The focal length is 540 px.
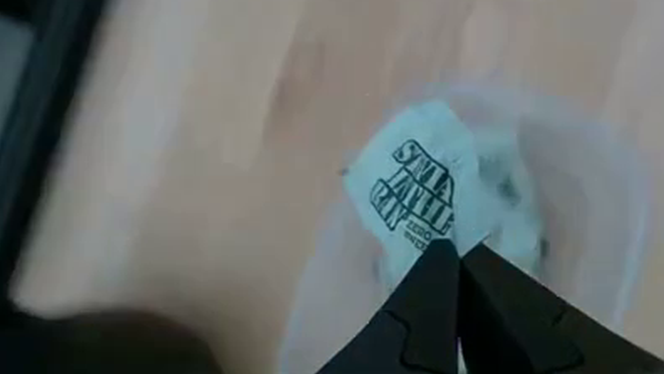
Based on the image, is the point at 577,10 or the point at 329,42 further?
the point at 329,42

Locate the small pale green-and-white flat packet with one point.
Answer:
(426, 187)

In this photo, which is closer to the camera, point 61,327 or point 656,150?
point 656,150

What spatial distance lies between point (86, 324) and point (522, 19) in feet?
0.715

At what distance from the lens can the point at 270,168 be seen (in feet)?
0.855

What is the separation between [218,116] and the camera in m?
0.276

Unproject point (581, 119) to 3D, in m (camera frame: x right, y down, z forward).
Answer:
(0.099, -0.026, 0.204)

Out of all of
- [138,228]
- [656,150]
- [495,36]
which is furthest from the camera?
[138,228]

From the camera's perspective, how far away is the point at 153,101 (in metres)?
0.294

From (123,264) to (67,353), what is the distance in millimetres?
87

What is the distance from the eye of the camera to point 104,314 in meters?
0.249

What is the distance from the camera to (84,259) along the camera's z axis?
0.302 m

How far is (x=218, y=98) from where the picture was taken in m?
0.277

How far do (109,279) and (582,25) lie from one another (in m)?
0.256

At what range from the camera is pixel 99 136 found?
1.006 feet

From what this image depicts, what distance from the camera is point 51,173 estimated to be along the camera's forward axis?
31.8 centimetres

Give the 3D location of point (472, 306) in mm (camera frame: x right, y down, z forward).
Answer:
(22, 19, 84)

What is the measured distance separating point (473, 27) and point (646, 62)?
71 mm
